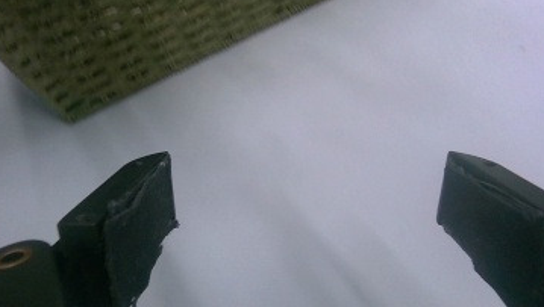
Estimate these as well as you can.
- What depth would a depth sensor at the camera report for the spot at column 543, row 206? Use centimeters. Return JSON.
- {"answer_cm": 6.5}
- the depth at the spot at column 537, row 155? Use centimeters. Return JSON.
- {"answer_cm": 18.9}
- Between the spot at column 341, row 269 and the spot at column 346, row 120, what's closest to the camera? Return JSON.
- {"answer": "spot at column 341, row 269"}
- The spot at column 543, row 206 from the spot at column 346, row 120, distance? Use centimeters. Return JSON.
- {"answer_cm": 15.7}
- how far is the spot at column 368, row 144 from the spot at column 341, row 269 in real life
Use centimeters. Return JSON.
- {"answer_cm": 8.0}
- Work out how far the spot at column 426, row 61 is from the camera's viewpoint. Use centimeters. Return JSON.
- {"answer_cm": 23.8}
- What's the depth to the spot at column 368, row 144? Use centimeters. Return JSON.
- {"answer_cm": 20.7}
